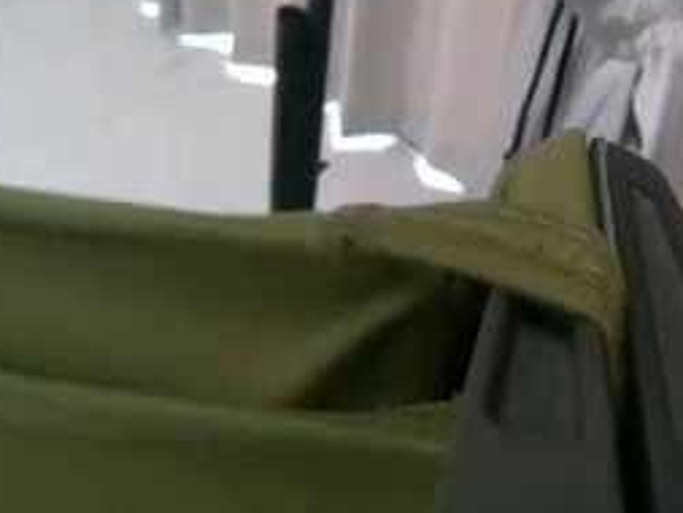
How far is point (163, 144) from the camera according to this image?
1792mm

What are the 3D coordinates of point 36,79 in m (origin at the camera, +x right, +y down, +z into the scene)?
(-0.613, -0.368, 1.906)

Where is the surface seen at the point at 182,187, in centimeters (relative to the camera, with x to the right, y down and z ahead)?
(-28.8, -13.3, 170.0)

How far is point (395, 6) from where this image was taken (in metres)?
1.653

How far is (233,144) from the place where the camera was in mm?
1816

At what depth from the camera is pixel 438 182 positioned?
5.734 ft

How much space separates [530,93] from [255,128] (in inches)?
54.75

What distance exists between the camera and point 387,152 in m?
1.846

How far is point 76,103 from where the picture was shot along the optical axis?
73.15 inches

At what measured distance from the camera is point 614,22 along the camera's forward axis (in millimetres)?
344

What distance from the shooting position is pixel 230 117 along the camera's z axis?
1885mm

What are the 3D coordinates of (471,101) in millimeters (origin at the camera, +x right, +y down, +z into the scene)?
(239, -291, 1597)

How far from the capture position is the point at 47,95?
6.142 ft
